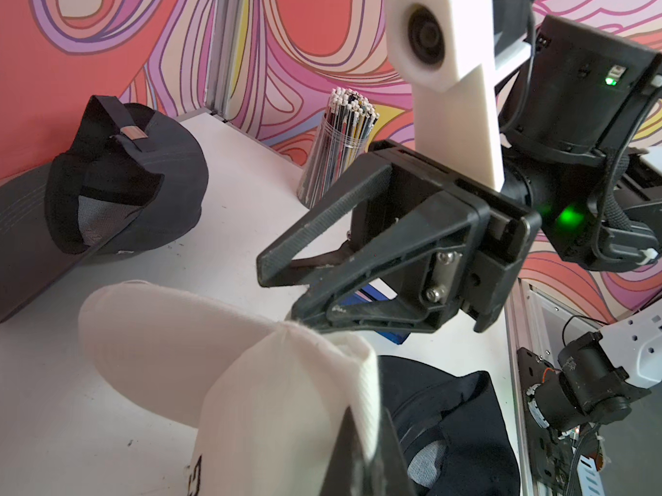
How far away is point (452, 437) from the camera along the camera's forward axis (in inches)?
13.33

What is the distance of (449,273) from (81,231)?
0.423 m

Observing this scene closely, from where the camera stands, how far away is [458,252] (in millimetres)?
144

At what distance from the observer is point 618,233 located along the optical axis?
19.2 centimetres

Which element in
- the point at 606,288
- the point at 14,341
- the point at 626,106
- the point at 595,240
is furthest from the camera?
the point at 606,288

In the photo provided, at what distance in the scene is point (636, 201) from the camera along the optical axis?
19.3 centimetres

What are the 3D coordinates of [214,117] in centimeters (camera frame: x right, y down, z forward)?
(-23.6, -25.1, 68.9)

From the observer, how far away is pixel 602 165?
7.43 inches

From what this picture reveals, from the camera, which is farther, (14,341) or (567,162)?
(14,341)

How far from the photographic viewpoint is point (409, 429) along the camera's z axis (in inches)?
13.40

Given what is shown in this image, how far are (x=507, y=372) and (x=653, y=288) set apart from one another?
41.1 cm

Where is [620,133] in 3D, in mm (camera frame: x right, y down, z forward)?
(175, -65, 179)

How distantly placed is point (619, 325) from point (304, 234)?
0.449 m

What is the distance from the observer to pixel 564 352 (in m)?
0.421

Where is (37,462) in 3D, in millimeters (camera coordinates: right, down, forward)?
(-221, 153, 274)

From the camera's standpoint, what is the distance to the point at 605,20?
43.8 cm

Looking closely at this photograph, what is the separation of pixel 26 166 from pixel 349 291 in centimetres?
54.0

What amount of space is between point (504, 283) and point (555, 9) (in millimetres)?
537

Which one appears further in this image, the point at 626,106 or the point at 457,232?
the point at 626,106

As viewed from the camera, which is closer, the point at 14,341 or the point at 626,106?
the point at 626,106

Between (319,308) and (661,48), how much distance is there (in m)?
0.649

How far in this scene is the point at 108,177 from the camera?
44.1 cm

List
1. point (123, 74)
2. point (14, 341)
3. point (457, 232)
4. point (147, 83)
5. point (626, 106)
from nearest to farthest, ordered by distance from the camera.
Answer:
point (457, 232)
point (626, 106)
point (14, 341)
point (123, 74)
point (147, 83)
